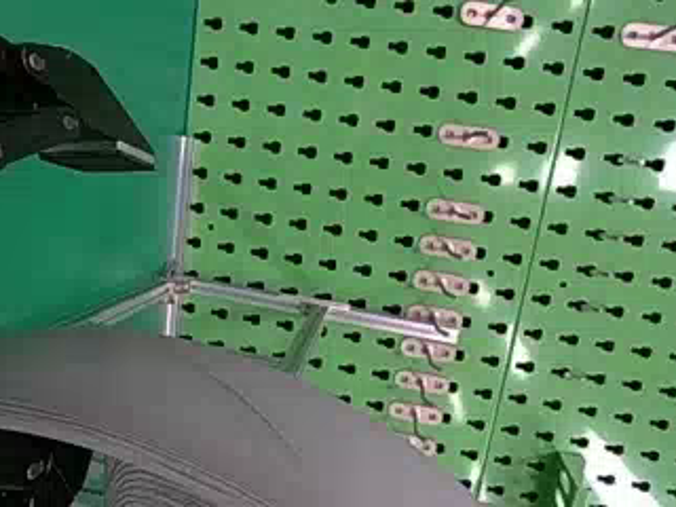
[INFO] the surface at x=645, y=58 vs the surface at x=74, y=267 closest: surface at x=74, y=267
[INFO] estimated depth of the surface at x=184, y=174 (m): 0.664
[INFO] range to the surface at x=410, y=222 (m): 0.653
